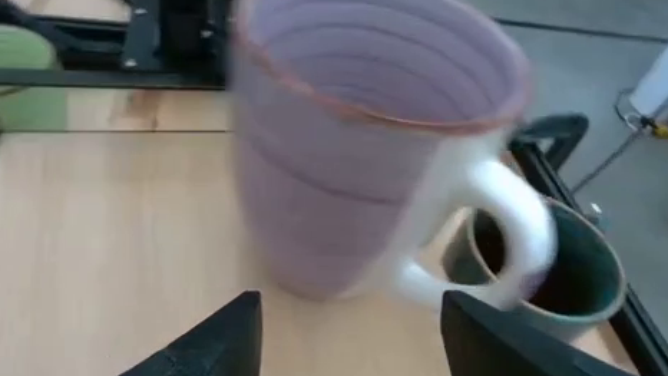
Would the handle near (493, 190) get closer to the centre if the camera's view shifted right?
yes
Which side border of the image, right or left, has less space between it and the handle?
right
